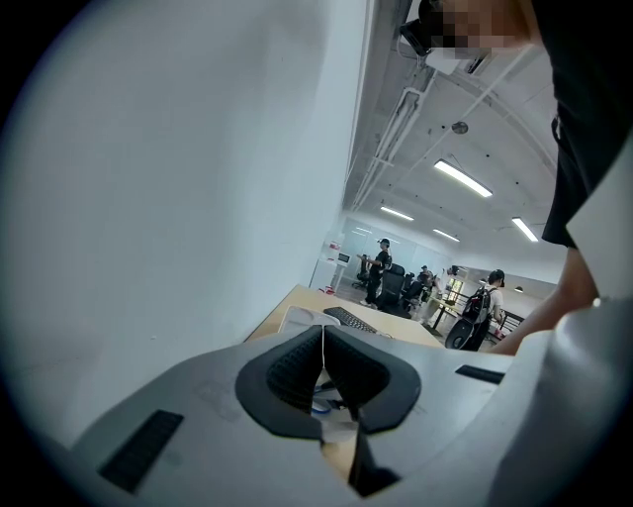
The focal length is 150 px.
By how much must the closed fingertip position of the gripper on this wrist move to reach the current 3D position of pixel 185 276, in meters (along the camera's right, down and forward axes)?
(-0.176, -0.024, 0.041)

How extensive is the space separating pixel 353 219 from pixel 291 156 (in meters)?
4.832

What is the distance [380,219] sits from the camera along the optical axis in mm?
4778

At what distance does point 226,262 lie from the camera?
233 millimetres

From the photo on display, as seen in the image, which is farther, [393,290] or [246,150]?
[393,290]

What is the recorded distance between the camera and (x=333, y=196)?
153.3 cm

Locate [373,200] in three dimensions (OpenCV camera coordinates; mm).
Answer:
(1829, -1784, 4732)

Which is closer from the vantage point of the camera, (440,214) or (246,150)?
(246,150)

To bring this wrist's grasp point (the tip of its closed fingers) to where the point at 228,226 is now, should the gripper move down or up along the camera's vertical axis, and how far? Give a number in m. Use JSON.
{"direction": "up", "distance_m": 0.096}

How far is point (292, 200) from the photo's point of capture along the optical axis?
17.39 inches

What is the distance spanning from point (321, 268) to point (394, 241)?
11.989 feet

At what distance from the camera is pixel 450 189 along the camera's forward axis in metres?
3.067

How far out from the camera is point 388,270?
2.366m

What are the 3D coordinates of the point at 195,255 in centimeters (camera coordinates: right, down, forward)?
(-15.9, 0.3, 16.1)

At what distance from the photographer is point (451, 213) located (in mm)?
4197

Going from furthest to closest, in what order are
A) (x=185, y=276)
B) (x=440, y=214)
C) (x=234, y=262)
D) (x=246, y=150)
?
(x=440, y=214), (x=234, y=262), (x=246, y=150), (x=185, y=276)

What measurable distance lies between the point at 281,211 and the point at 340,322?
0.549 metres

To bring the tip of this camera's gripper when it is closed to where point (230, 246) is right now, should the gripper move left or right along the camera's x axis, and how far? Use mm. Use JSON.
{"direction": "left", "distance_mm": 156}

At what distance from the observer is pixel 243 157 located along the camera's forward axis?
18.3cm

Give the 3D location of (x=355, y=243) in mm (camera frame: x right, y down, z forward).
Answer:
(1230, -349, 4954)

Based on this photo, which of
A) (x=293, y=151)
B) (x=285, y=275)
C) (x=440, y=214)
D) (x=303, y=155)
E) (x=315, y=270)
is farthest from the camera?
(x=440, y=214)

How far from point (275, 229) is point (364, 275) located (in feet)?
14.308

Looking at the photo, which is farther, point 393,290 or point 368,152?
point 368,152

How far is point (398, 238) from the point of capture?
469.4 cm

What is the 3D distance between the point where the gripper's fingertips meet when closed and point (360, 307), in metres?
0.968

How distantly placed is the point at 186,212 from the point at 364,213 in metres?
5.164

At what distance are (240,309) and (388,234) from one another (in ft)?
16.854
